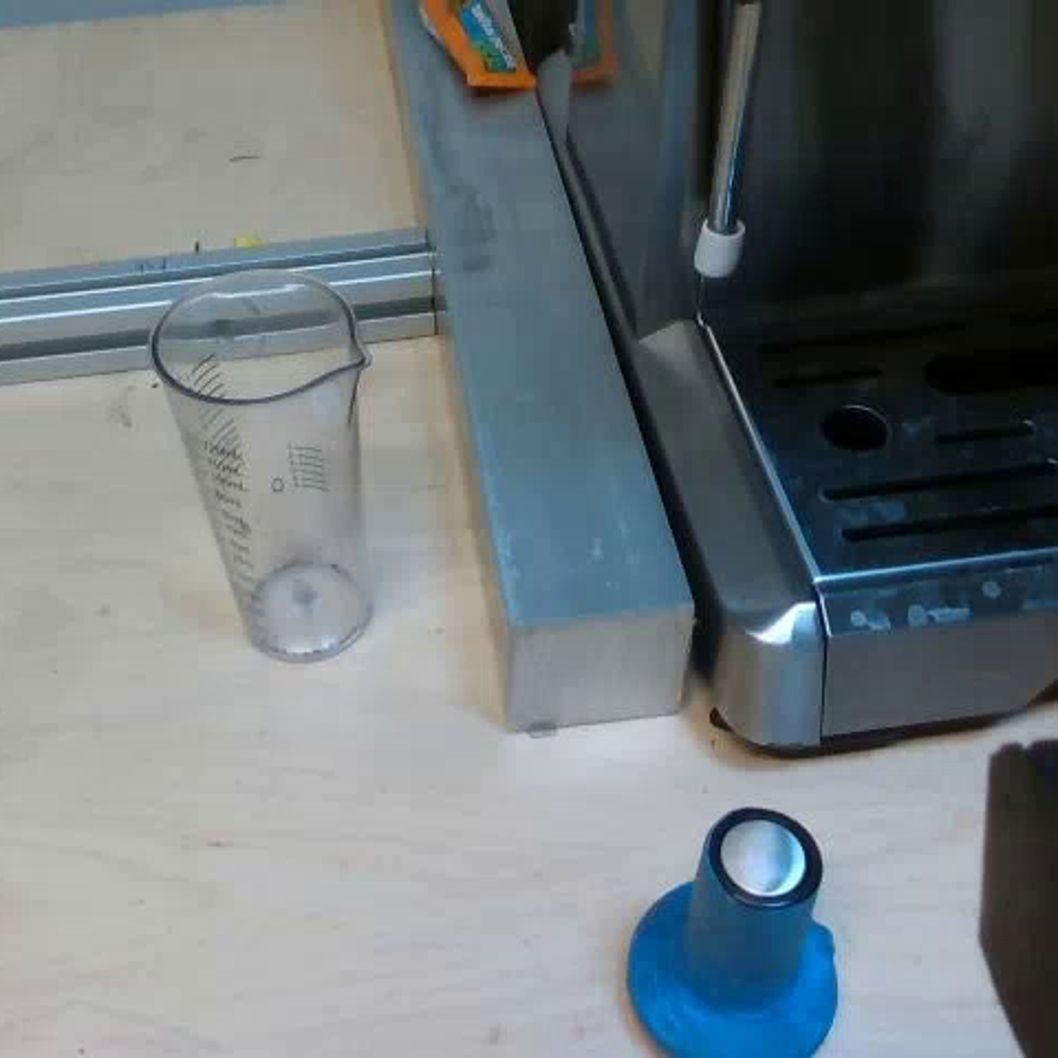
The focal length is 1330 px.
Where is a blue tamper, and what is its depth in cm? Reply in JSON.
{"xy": [737, 948], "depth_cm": 29.8}
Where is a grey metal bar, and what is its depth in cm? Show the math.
Position in the image: (554, 441)
Edge pixels: (450, 371), (610, 344)
Size in pixels = √((610 - 450)² + (371 - 344)²) = 162 px
Real size ≈ 5.2 cm
Depth = focal length × real size / size in pixels = 1330 × 5.2 / 162 = 42.7 cm
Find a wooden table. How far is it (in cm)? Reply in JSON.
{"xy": [36, 662], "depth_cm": 41.7}
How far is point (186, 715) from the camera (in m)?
0.402
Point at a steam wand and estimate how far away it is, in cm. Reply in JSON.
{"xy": [724, 155], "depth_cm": 37.7}
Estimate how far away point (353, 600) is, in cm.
40.3
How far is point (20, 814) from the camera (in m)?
0.382
